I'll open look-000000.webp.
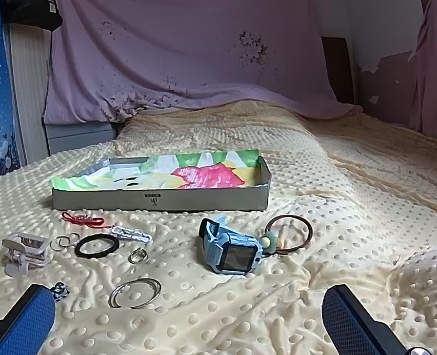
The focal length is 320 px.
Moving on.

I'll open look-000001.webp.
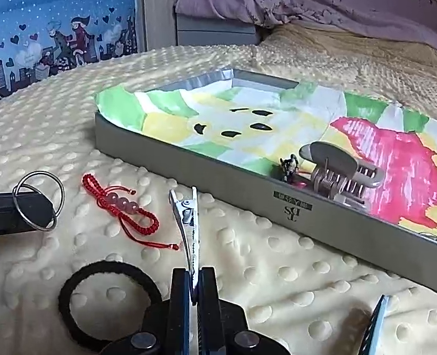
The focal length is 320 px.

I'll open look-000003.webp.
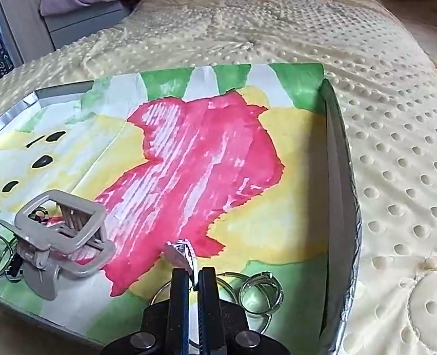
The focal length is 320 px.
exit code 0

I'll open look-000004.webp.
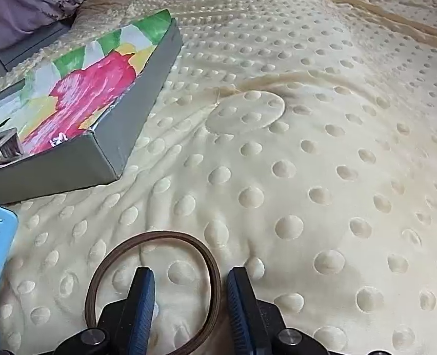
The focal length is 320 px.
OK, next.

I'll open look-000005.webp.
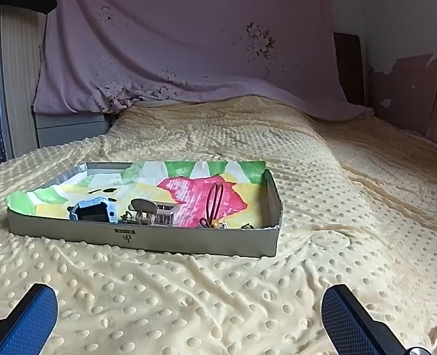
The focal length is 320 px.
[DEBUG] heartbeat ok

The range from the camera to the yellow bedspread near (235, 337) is 0.22 metres.
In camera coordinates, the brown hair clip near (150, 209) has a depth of 0.35 metres.
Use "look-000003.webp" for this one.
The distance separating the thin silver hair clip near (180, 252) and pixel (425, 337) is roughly 0.13 metres.
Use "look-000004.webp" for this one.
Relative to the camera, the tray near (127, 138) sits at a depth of 0.19 metres.
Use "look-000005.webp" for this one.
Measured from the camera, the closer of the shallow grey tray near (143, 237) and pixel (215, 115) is the shallow grey tray near (143, 237).
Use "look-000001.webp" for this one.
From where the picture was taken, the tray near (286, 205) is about 0.18 metres away.
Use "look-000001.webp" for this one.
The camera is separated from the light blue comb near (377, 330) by 0.11 metres.
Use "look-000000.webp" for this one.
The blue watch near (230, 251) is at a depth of 0.30 metres.
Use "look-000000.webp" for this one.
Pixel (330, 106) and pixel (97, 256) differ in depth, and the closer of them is pixel (97, 256).
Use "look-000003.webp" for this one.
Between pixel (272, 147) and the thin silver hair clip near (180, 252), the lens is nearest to the thin silver hair clip near (180, 252).
